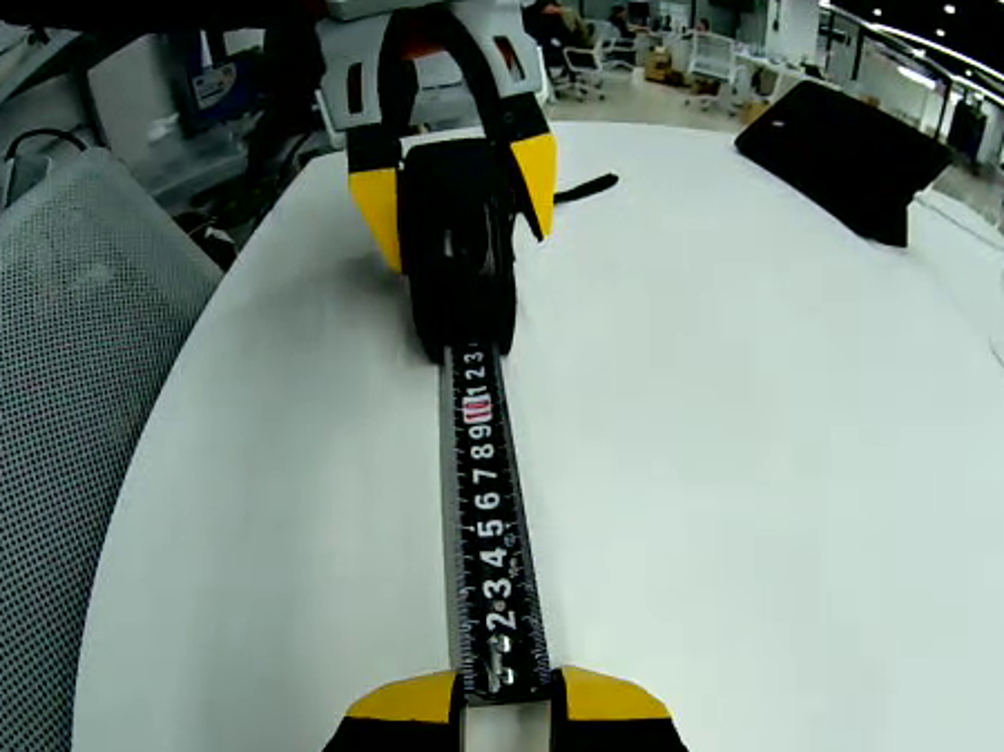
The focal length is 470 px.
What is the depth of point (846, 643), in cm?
11.9
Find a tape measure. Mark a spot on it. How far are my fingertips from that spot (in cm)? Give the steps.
Where the fingertips would meet: at (524, 654), depth ≈ 12.5 cm
Tape measure: at (500, 643), depth ≈ 12.1 cm
Forward = object depth - fingertip depth = 12.1 - 12.5 = -0.4 cm
Right of the fingertips ≈ -0.7 cm
Down from the fingertips ≈ -0.6 cm
Distance = sqrt(forward^2 + right^2 + down^2) = sqrt((-0.4)^2 + (-0.7)^2 + (-0.6)^2) = 1.0 cm
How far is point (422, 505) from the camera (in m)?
0.163
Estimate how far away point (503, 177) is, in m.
0.182
